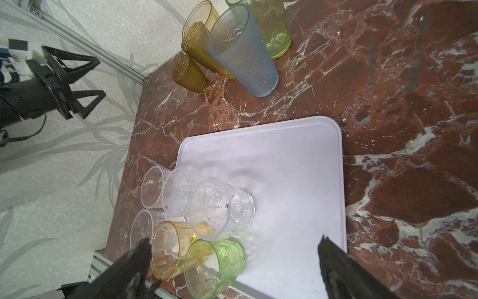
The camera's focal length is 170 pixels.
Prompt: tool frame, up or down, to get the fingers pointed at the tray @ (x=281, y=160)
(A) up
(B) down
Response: B

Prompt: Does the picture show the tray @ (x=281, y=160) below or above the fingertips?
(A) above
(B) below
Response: A

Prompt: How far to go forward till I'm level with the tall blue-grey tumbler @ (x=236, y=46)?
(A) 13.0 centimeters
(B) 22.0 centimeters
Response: B

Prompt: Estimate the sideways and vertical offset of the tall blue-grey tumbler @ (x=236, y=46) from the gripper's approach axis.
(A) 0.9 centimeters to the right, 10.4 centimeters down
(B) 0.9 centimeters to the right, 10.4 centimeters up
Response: B

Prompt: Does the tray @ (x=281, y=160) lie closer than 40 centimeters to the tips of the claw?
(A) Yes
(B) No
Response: A

